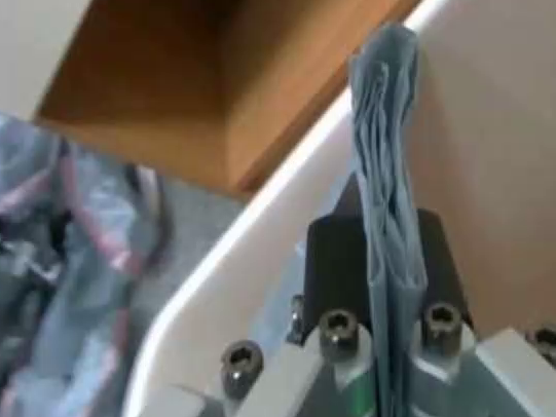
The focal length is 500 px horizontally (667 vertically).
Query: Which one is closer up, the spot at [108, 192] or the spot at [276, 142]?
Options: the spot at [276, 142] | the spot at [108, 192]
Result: the spot at [276, 142]
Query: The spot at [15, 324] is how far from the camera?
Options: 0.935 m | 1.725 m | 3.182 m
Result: 0.935 m
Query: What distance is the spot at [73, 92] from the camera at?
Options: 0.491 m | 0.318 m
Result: 0.491 m
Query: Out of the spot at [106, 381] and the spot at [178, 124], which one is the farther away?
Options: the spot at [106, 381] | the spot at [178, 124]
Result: the spot at [106, 381]
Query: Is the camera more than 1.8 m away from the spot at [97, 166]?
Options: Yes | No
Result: No
